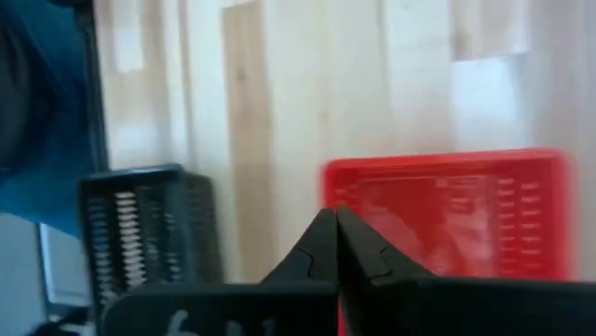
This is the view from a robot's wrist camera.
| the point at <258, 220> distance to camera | 25.8 cm. |
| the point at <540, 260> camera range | 19.5 cm. |
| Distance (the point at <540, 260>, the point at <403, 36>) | 17.6 cm. |
